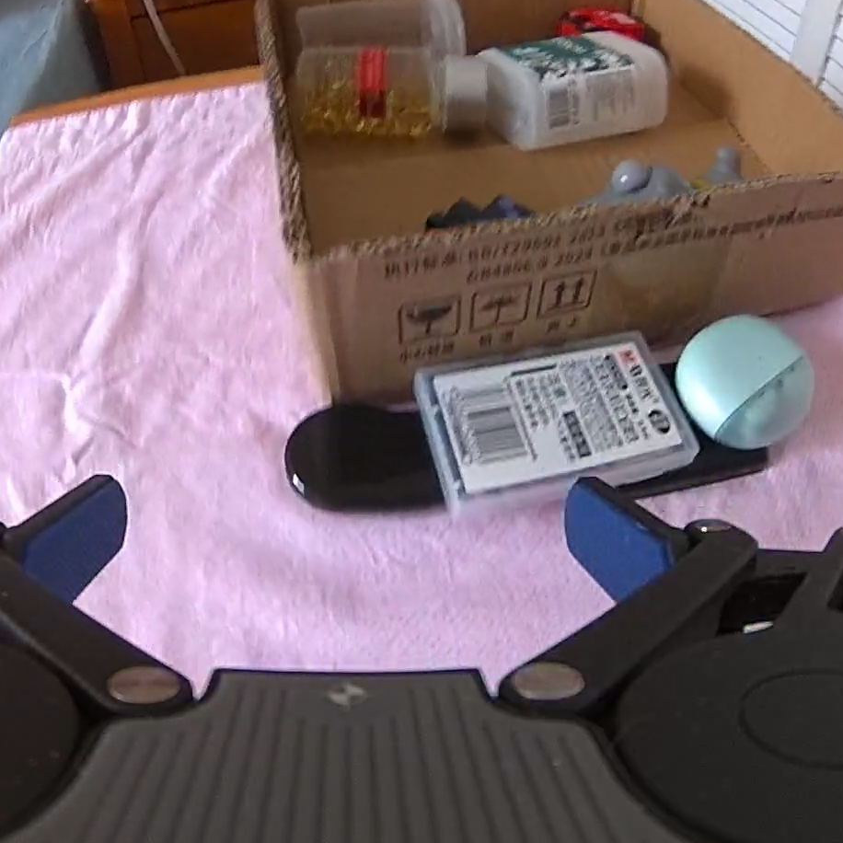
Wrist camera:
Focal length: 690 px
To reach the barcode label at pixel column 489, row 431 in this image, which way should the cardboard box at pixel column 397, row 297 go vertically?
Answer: down
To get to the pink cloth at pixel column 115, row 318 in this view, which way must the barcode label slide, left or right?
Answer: left
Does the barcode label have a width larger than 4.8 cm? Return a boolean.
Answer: false
